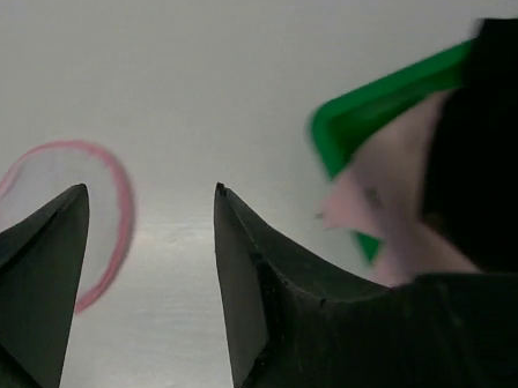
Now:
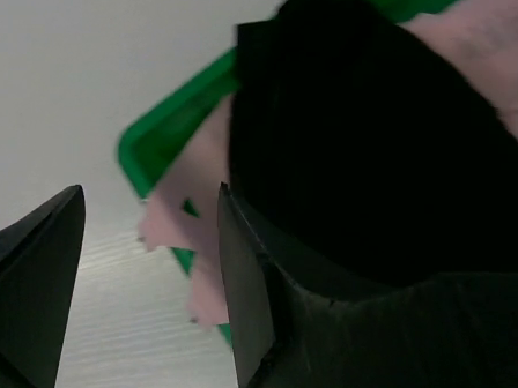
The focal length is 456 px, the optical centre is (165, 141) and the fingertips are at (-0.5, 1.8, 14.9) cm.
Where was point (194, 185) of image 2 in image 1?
[379, 176]
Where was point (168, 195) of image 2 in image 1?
[358, 179]
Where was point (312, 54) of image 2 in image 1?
out of view
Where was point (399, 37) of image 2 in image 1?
out of view
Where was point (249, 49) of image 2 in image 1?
[485, 46]
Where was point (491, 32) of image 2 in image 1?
out of view
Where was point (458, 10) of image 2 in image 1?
out of view
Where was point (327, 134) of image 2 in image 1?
out of view
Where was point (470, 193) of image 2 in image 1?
out of view
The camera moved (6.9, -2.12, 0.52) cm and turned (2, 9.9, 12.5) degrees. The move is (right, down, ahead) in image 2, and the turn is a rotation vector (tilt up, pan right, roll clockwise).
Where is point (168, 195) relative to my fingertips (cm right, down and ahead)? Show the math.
In image 1: (358, 179)
Lens distortion: small
Without the rotation = (358, 179) rotated by (-2, -9.9, -12.5) degrees = (276, 160)
Disparity in x = 276 - 168 = 108 px
Pixels from centre = 276 - 165 = 111 px
Depth = (focal length * move right - pixels from centre * move ahead) / disparity = (456 * 6.9 - 111 * 0.52) / 108 = (3146.4 - 57.72) / 108 = 3088.68 / 108 = 28.6 cm
Right of the camera = (x - centre x) * depth / focal length = (168 - 165) * 28.6 / 456 = 0.2 cm
Down from the camera = (y - centre y) * depth / focal length = (195 - 141) * 28.6 / 456 = 3.4 cm
From the fingertips = (right, down, depth) - fingertips = (0.2, 3.4, 28.6) - (-0.5, 1.8, 14.9) = (0.7, 1.6, 13.7) cm
If I closed now, would that point be between the fingertips? no
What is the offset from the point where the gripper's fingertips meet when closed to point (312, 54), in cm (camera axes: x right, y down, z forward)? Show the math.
In image 1: out of view, so can't triangulate
Depth by eye ~ 25.9 cm
Right of the camera = (x - centre x) * depth / focal length = (312 - 165) * 25.9 / 456 = 8.3 cm
Down from the camera = (y - centre y) * depth / focal length = (54 - 141) * 25.9 / 456 = -4.9 cm
From the fingertips = (right, down, depth) - fingertips = (8.3, -4.9, 25.9) - (-0.5, 1.8, 14.9) = (8.8, -6.7, 11.0) cm
If I closed now, would that point be between the fingertips? no
